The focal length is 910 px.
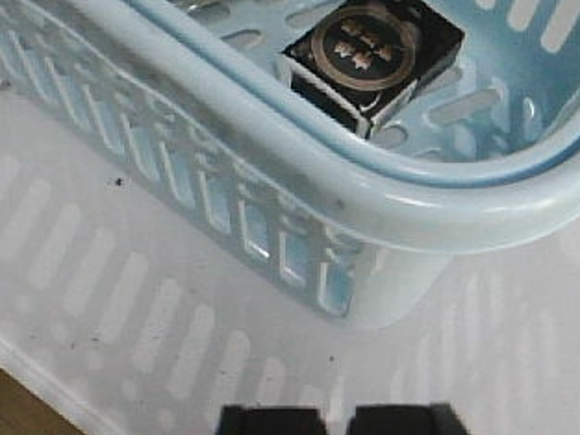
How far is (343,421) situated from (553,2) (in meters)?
0.207

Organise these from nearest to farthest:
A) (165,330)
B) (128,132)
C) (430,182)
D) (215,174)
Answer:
(430,182)
(215,174)
(128,132)
(165,330)

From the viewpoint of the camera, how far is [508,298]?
404mm

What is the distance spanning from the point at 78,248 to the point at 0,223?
36mm

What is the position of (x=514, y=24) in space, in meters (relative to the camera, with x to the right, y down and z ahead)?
(0.108, -0.093, 0.439)

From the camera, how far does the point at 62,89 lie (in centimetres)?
38.0

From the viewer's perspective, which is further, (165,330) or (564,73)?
(564,73)

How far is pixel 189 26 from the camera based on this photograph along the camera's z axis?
0.226 m

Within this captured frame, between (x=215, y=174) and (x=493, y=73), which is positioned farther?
(x=493, y=73)

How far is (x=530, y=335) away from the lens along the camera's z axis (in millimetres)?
397

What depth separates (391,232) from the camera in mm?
219

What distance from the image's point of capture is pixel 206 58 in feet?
0.731

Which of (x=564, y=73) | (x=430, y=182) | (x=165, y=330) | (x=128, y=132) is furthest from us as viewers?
(x=564, y=73)

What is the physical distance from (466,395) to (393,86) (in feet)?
0.461

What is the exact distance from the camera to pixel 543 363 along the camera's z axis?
39.2 centimetres

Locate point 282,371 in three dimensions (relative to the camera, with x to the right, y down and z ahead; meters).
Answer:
(-0.003, 0.065, 0.383)

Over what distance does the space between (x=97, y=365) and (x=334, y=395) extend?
9.9 cm

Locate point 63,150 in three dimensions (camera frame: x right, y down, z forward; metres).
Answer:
(-0.104, -0.031, 0.424)

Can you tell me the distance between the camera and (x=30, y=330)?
38.5cm

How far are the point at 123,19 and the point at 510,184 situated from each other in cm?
10.1

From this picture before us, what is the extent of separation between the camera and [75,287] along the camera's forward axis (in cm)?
39.4

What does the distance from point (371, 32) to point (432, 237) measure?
0.737 ft

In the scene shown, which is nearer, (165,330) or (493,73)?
(165,330)
